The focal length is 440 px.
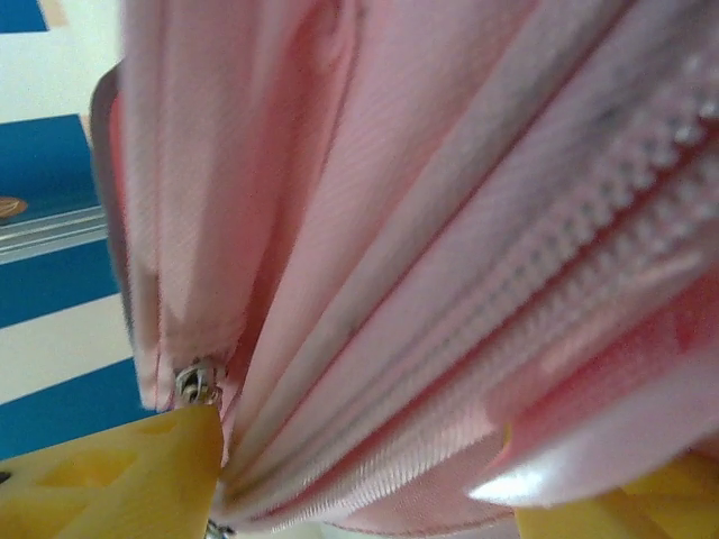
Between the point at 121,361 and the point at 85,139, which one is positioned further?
the point at 121,361

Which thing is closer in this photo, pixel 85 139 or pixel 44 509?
pixel 44 509

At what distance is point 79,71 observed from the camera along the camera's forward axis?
44.6 cm

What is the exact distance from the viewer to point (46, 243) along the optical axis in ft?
2.286

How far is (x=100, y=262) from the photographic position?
0.725 meters

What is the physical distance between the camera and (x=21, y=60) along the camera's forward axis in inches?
16.07

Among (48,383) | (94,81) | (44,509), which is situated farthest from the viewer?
(48,383)

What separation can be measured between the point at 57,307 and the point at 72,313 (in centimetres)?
2.3

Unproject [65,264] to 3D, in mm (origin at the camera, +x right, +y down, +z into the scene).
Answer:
(-470, -8, 706)

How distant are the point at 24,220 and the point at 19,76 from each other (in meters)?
0.325

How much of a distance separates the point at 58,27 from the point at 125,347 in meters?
0.474

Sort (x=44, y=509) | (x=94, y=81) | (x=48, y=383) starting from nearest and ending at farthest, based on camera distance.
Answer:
(x=44, y=509) < (x=94, y=81) < (x=48, y=383)

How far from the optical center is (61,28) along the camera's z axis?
394mm

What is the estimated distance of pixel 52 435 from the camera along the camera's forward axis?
25.15 inches

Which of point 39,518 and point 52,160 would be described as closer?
point 39,518

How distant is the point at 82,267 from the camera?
2.340 ft

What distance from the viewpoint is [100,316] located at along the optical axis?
2.310ft

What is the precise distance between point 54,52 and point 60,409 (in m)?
0.503

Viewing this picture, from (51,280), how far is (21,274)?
40 millimetres

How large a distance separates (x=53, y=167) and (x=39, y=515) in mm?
649

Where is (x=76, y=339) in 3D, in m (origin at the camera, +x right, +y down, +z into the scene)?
(-0.438, 0.109, 0.683)

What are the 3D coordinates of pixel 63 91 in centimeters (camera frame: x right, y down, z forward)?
(-31.1, -18.8, 46.2)

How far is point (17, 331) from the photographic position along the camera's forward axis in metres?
0.659
